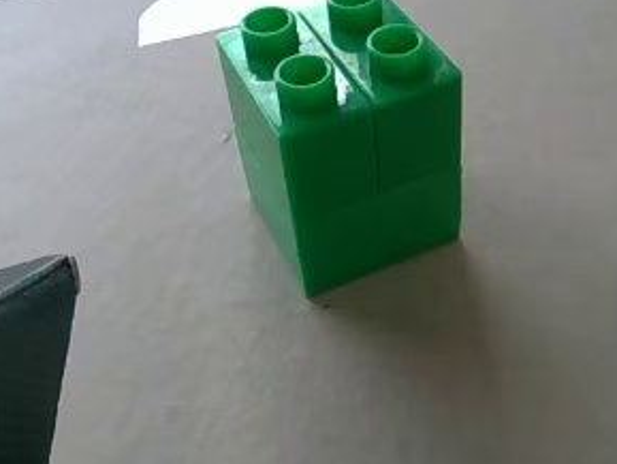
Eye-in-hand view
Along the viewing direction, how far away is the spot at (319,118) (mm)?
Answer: 131 millimetres
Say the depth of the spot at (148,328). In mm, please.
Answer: 151 millimetres
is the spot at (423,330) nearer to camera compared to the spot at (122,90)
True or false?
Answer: True
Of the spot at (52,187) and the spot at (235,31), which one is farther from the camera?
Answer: The spot at (52,187)
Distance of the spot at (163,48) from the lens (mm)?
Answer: 216 millimetres
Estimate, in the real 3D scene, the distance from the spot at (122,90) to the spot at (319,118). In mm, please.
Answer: 89 millimetres
